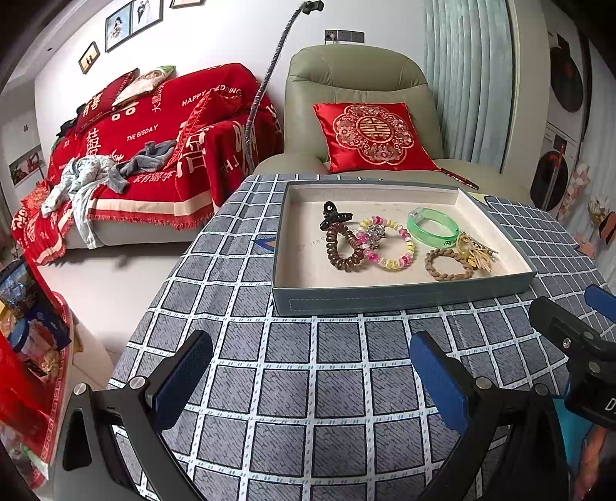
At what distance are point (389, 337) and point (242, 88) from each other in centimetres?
148.4

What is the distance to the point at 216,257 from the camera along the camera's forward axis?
262mm

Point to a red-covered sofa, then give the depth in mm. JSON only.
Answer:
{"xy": [138, 122], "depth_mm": 1085}

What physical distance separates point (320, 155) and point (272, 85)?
0.78 m

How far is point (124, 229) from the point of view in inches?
36.01

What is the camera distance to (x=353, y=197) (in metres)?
0.35

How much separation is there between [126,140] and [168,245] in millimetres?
887

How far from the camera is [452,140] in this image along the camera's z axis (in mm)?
979

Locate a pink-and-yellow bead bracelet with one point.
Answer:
(389, 243)

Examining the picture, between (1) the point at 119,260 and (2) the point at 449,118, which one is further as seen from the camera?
(1) the point at 119,260

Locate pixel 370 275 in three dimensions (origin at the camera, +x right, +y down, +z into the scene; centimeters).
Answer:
(5.9, 1.2, 22.9)

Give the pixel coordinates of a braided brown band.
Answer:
[449,264]

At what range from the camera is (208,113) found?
30.23 inches

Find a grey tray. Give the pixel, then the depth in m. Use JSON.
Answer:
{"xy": [400, 299], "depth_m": 0.187}

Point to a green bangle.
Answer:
[433, 227]

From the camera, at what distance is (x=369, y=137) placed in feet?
2.47

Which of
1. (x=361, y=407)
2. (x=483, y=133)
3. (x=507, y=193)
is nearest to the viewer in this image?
(x=361, y=407)

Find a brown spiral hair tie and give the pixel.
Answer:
(341, 251)

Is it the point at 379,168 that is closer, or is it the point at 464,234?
the point at 464,234

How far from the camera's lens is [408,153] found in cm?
75.1

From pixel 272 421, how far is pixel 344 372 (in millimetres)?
63

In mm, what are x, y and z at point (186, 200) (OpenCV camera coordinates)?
(-450, -229, 756)

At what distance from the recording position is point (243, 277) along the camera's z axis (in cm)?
23.9
